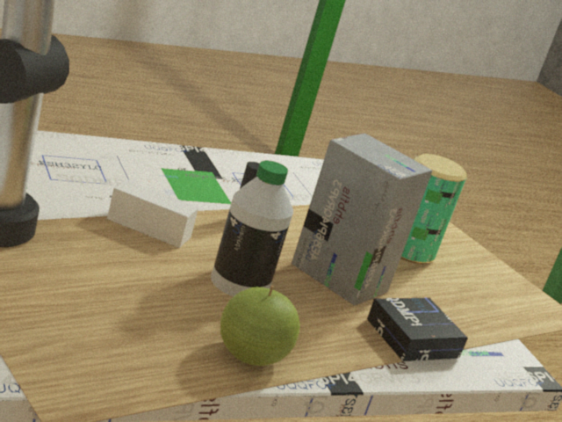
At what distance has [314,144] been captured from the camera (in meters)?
3.27

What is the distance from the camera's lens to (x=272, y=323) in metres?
0.88

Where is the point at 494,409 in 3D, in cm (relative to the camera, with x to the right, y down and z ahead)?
(21.9, 20.3, 100.7)

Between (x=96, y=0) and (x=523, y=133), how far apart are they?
178.8cm

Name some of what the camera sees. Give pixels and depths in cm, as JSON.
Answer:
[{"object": "box", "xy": [360, 217], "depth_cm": 104.4}]

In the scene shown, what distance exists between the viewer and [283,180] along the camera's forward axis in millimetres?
986

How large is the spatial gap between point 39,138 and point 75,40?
2417 millimetres

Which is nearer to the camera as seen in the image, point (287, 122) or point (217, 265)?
point (217, 265)

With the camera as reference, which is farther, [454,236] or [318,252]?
[454,236]

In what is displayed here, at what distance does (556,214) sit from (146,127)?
1.39 m

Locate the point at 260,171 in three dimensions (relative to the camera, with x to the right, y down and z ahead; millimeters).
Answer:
(-21, -39, 984)

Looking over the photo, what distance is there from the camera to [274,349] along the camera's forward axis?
88.6cm

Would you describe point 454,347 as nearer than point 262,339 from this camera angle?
No

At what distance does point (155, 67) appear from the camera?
138.90 inches

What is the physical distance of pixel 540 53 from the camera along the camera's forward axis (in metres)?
4.81

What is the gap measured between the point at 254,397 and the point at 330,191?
27.4 centimetres

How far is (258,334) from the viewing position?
87.9 centimetres

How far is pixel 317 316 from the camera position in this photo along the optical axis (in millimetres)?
1028
